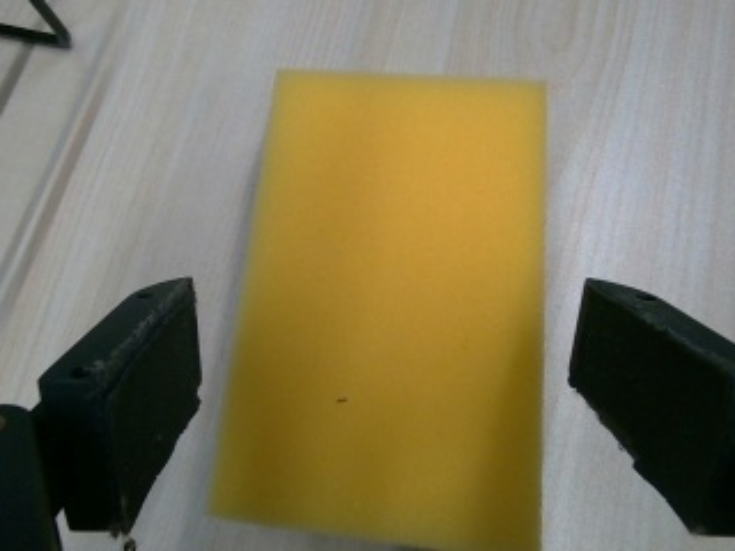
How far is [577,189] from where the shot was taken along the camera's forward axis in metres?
0.156

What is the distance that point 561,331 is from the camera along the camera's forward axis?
14.5 cm

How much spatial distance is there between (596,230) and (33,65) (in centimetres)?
19.9

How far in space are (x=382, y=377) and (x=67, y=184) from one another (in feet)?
0.413

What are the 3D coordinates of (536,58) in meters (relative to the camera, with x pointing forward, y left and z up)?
(0.167, -0.056, 0.072)

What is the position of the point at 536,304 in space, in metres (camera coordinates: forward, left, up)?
(0.113, -0.037, -0.006)

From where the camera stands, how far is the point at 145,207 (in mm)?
157

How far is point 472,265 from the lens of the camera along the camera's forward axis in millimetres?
114

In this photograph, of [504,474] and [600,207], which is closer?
[504,474]

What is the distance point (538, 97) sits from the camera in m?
0.124

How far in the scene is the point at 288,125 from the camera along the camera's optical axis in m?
0.124

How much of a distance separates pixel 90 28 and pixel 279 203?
0.121 metres

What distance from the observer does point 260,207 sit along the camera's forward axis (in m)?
0.119

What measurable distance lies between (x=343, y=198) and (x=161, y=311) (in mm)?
53

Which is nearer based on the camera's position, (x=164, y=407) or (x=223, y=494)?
(x=164, y=407)

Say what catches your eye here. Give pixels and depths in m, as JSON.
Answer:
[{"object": "sponge", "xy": [393, 299], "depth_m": 0.112}]

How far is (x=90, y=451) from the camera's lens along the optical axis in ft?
0.206

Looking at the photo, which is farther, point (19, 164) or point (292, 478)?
point (19, 164)
